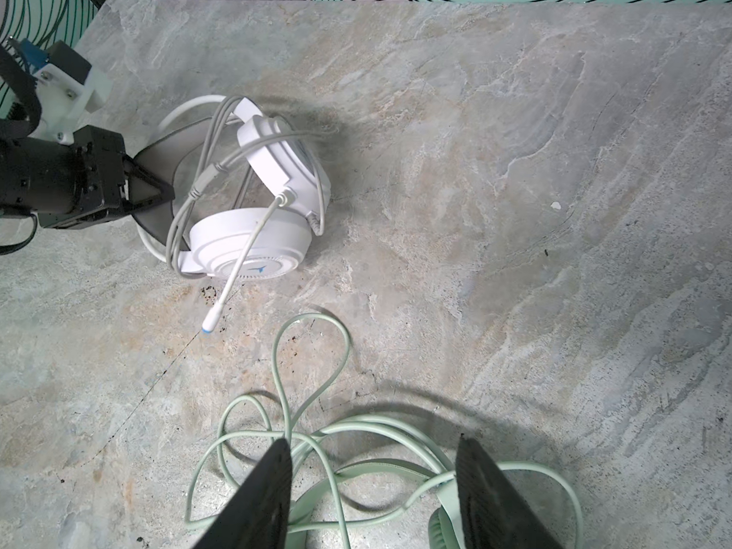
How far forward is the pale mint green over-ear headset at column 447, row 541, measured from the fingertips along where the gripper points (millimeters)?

38 mm from the fingertips.

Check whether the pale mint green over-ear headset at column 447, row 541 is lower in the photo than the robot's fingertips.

Yes.

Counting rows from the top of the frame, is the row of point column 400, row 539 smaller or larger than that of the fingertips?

The row number is larger for point column 400, row 539.

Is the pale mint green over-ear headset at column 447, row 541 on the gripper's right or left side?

I'd say right.

